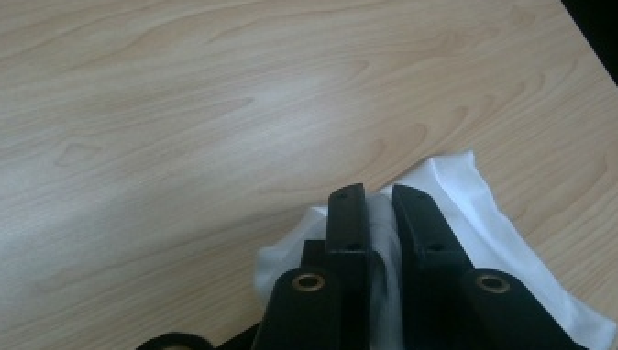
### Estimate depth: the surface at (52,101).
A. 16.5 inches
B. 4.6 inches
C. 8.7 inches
C

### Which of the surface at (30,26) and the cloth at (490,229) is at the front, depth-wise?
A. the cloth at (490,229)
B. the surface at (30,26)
B

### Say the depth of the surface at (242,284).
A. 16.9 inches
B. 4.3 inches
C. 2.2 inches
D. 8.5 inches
D

